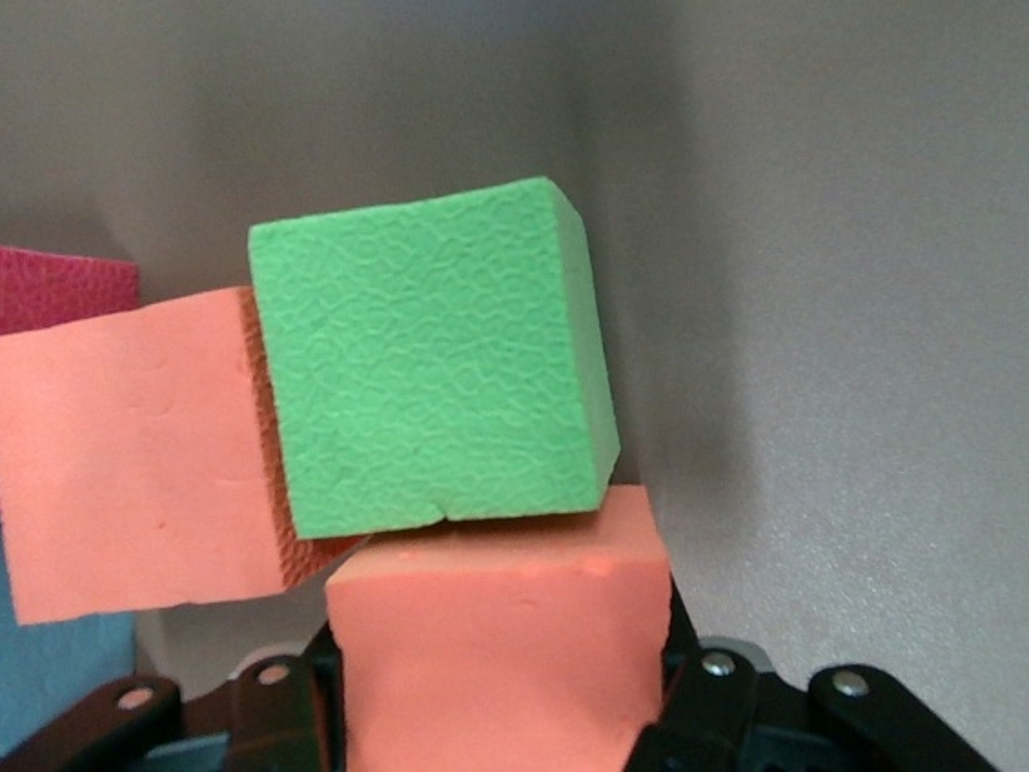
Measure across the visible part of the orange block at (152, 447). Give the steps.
Real size ≈ 5.5 cm
Opposite edges: (124, 314), (186, 601)
Size in pixels = √((186 − 124)² + (601 − 314)²) = 294 px
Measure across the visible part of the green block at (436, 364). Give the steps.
Real size ≈ 5.5 cm
Opposite edges: (410, 205), (462, 517)
Size in pixels = √((462 − 410)² + (517 − 205)²) = 316 px
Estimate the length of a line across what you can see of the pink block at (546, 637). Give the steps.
Real size ≈ 5.7 cm
Opposite edges: (344, 663), (667, 622)
Size in pixels = √((667 − 344)² + (663 − 622)²) = 326 px
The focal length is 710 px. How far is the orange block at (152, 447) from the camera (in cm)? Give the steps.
Distance from the camera = focal length × real size ÷ size in pixels = 710 × 5.5 ÷ 294 = 13.3 cm
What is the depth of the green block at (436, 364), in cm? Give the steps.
Distance from the camera = focal length × real size ÷ size in pixels = 710 × 5.5 ÷ 316 = 12.4 cm
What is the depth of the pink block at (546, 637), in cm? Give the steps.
Distance from the camera = focal length × real size ÷ size in pixels = 710 × 5.7 ÷ 326 = 12.4 cm
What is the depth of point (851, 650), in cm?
17.4
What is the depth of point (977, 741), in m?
0.170
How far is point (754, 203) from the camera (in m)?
0.175
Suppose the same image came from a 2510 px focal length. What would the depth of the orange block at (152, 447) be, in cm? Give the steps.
Distance from the camera = focal length × real size ÷ size in pixels = 2510 × 5.5 ÷ 294 = 47.0 cm
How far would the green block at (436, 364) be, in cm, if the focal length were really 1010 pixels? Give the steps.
Distance from the camera = focal length × real size ÷ size in pixels = 1010 × 5.5 ÷ 316 = 17.6 cm
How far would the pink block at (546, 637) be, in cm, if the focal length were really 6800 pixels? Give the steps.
Distance from the camera = focal length × real size ÷ size in pixels = 6800 × 5.7 ÷ 326 = 118.9 cm
